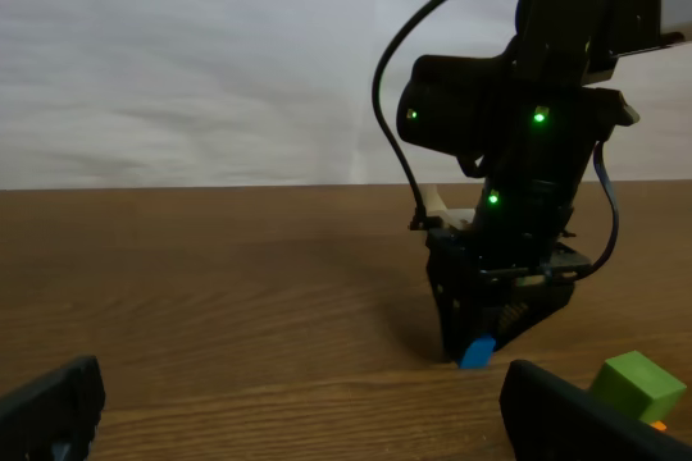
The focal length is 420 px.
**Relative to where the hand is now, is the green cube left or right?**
Easy: right.

